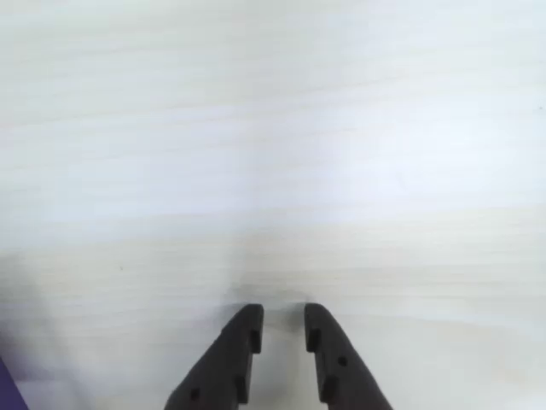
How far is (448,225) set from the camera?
0.323 ft

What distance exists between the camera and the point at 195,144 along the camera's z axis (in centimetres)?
10.2

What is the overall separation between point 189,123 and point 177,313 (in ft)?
0.23

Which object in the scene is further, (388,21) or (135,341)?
(135,341)

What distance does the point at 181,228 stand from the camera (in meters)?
0.11

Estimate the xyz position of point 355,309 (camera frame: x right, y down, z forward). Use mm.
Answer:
(38, 30, 106)

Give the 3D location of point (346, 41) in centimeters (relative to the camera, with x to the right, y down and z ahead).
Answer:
(3.0, -5.7, 9.3)

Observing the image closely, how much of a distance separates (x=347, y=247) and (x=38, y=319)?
124 mm

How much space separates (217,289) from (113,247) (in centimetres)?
4.2

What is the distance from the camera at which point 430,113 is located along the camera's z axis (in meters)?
0.09

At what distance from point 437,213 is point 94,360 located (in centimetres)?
13.9

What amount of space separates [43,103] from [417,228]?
137 mm

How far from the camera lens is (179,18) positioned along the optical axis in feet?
0.32

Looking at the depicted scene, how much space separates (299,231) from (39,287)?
10.4 centimetres

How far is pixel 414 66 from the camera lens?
0.09 metres

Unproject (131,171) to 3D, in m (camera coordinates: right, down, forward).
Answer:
(-0.042, -0.019, 0.105)

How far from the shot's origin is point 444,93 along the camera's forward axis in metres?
0.09

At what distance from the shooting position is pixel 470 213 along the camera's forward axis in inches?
3.82

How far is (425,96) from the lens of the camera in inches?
3.65
